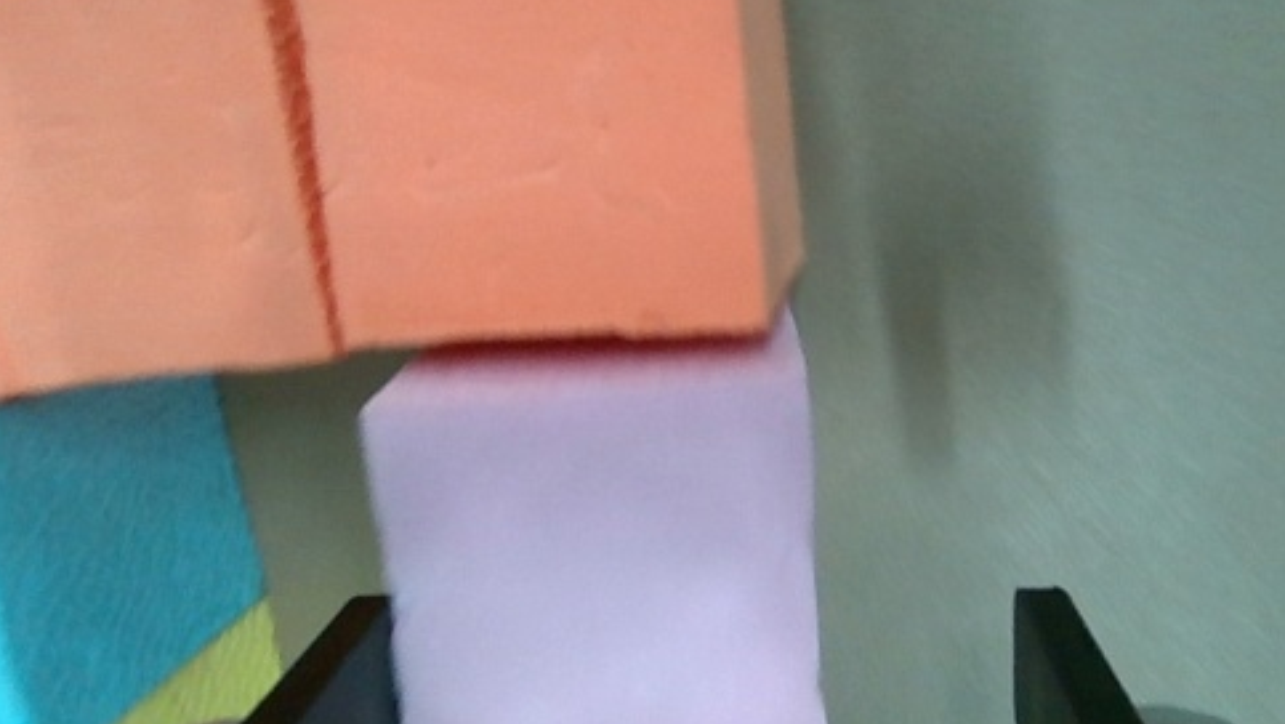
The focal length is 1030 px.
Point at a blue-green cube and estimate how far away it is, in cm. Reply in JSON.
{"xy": [59, 570], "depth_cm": 16.6}
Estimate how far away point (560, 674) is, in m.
0.14
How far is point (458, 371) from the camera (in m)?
0.14
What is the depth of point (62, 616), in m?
0.17
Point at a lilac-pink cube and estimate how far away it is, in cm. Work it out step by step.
Position in the image: (591, 610)
Edges: (394, 607), (812, 556)
Size in the image = √((812 − 394)² + (607 − 556)²) = 421 px
Real size ≈ 5.7 cm
Distance from the camera = focal length × real size / size in the image = 1030 × 5.7 / 421 = 13.9 cm
